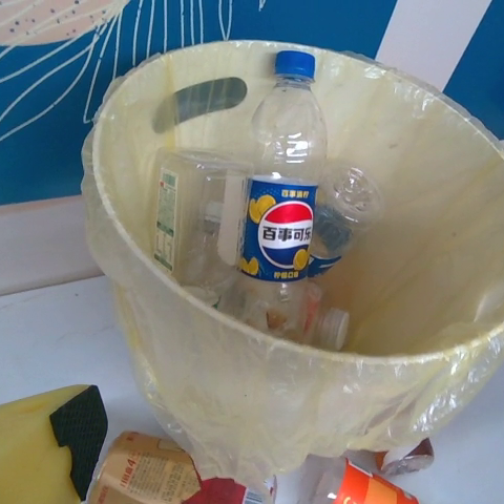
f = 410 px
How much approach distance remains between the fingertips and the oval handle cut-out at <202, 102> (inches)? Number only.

10.2

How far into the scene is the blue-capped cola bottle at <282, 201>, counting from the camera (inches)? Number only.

12.0

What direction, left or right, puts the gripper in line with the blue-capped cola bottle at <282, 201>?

left

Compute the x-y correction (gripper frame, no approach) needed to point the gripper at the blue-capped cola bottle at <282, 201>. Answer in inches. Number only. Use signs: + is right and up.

[-0.7, -1.1]

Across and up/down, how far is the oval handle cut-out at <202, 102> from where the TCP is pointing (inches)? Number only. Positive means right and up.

[-3.1, 1.5]

